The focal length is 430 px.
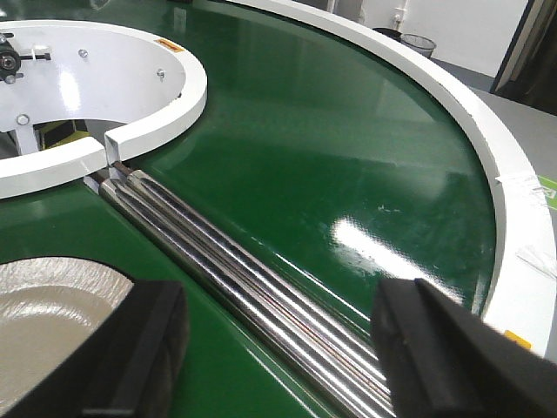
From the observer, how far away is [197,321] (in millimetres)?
443

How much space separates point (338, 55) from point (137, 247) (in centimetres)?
83.0

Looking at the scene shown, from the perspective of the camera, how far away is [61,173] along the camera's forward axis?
57.9 cm

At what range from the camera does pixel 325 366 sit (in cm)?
42.3

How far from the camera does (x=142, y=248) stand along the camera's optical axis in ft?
1.694

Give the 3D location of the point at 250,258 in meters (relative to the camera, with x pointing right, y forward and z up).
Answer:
(-0.035, 0.524, -0.078)

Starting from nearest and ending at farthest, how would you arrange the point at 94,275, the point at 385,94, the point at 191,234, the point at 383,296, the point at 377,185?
the point at 383,296
the point at 94,275
the point at 191,234
the point at 377,185
the point at 385,94

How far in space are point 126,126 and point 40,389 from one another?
0.622 m

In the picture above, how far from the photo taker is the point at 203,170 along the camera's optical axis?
664mm

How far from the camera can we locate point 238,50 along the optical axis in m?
1.087

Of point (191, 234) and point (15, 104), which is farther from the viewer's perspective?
point (15, 104)

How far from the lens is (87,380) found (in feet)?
0.262

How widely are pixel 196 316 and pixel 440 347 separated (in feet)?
1.269

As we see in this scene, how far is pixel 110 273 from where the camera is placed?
0.417m

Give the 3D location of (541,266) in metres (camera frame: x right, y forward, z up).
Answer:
(0.309, 0.513, -0.085)

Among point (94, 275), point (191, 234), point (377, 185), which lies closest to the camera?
point (94, 275)

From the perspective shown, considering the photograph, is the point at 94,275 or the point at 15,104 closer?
the point at 94,275

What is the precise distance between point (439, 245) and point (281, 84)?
53.2 centimetres

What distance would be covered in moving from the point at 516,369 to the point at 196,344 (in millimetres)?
386

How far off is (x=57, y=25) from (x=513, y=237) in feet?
3.284

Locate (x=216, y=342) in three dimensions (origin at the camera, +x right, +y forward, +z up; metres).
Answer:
(-0.062, 0.427, -0.147)

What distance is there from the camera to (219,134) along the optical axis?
0.754 m

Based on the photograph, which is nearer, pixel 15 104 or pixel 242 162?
pixel 242 162
